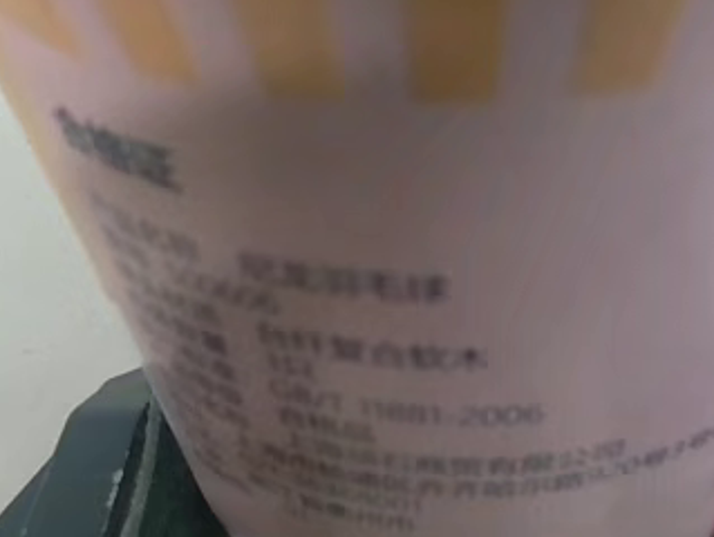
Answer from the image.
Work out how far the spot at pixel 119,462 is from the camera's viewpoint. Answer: 2.6 inches
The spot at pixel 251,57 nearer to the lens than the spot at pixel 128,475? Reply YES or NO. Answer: YES
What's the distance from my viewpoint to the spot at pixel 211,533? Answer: 2.8 inches
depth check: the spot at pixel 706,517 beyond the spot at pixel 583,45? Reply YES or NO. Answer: YES
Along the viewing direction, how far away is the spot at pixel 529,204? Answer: 1.8 inches
